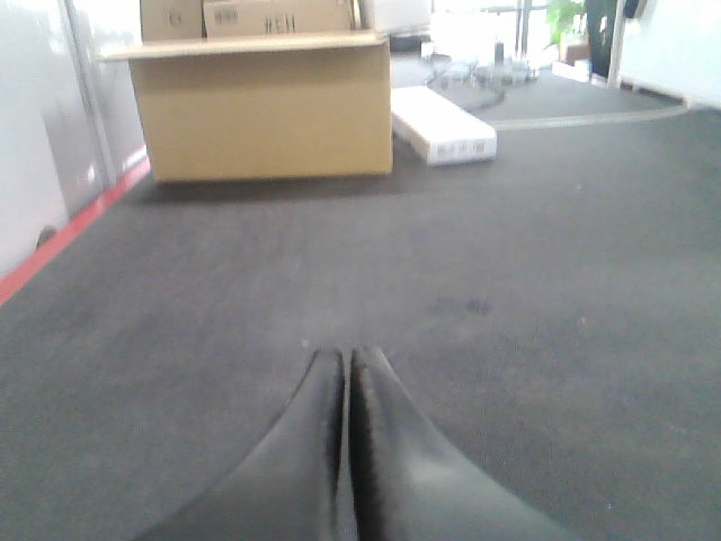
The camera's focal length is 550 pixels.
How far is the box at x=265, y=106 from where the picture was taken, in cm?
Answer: 99.7 centimeters
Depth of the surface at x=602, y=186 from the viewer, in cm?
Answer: 91.4 centimeters
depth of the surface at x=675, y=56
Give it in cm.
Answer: 147.4 centimeters
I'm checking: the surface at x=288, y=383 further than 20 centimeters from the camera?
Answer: Yes
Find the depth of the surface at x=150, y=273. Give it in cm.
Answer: 72.1 centimeters
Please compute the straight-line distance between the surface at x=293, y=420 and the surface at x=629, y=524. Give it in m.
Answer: 0.350 meters
